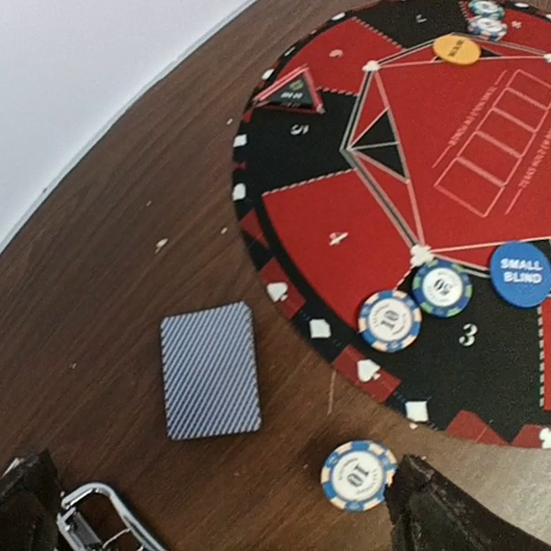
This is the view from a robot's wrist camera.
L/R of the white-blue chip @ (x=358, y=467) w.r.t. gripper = right
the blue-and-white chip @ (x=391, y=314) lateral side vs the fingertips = right
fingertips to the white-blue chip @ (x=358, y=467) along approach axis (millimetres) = 73
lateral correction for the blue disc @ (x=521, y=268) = right
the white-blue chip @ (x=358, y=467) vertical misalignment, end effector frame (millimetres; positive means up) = -90
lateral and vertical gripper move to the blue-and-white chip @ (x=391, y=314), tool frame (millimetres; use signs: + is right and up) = [107, -35]
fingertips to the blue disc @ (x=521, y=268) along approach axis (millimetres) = 143
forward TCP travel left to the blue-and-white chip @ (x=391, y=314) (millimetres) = 148
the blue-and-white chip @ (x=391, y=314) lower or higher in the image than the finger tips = higher
